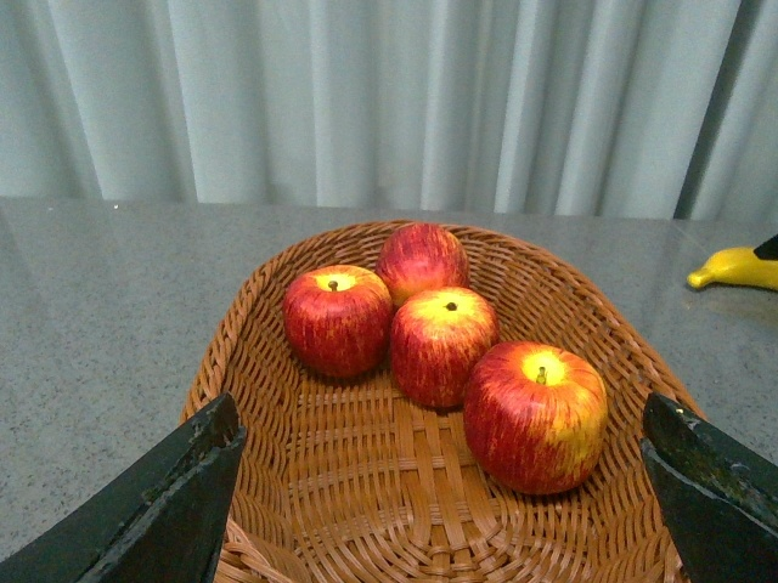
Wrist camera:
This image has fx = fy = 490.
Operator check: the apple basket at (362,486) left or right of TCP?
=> left
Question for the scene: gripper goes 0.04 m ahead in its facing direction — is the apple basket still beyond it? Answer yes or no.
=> yes
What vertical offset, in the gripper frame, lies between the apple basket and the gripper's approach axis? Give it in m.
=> down: 0.14 m
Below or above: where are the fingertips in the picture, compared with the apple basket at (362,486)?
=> above
